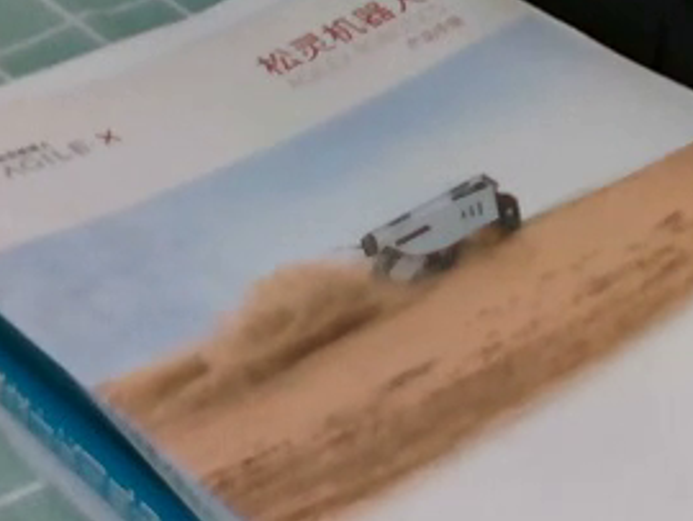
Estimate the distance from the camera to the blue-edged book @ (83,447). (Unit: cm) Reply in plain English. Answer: I'd estimate 38.7 centimetres.
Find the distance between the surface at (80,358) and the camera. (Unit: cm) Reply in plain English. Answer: Roughly 39.0 centimetres.
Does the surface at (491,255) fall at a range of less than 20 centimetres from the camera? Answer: no
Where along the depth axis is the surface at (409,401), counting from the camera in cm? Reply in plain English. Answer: 37.0 centimetres, roughly.
